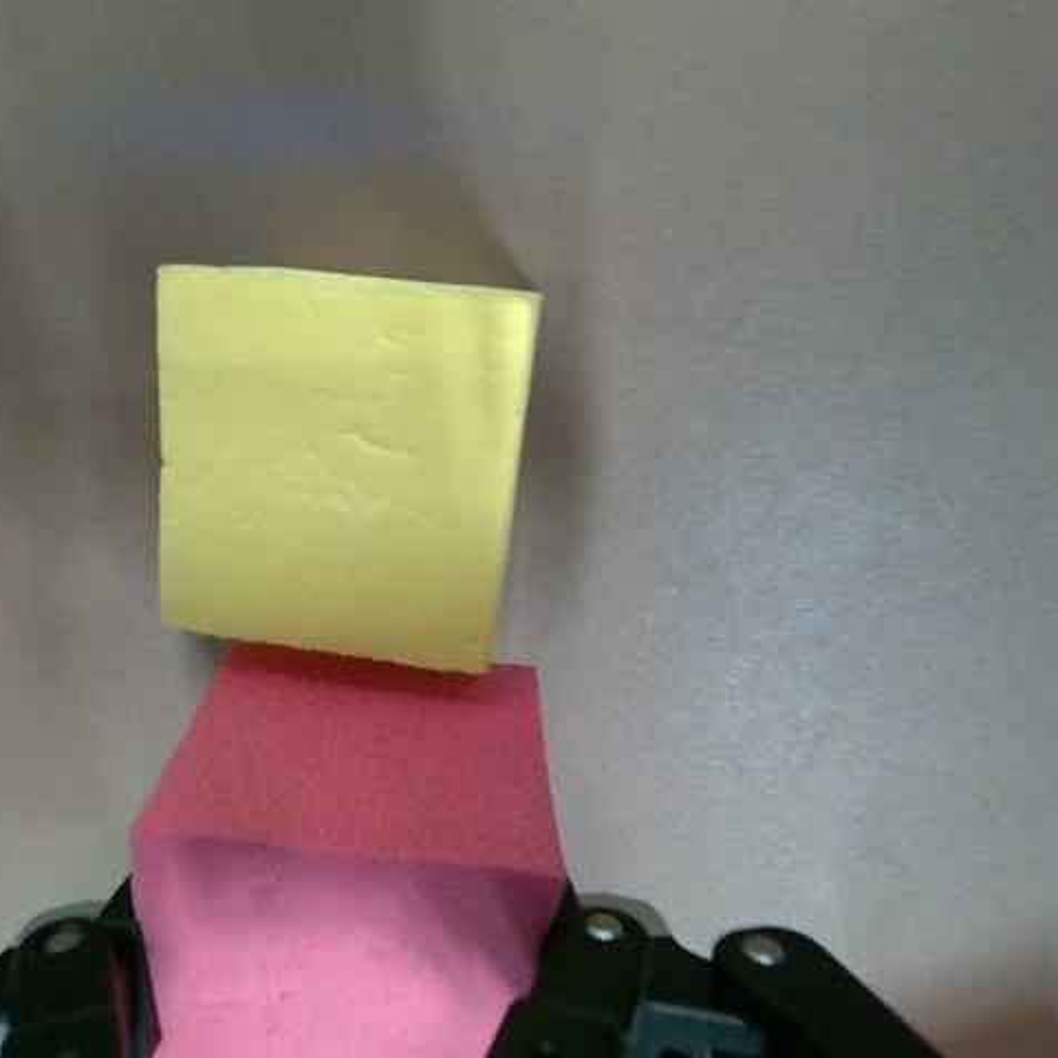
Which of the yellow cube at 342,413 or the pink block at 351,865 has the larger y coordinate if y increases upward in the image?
the yellow cube
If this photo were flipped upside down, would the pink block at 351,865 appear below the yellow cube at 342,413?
no
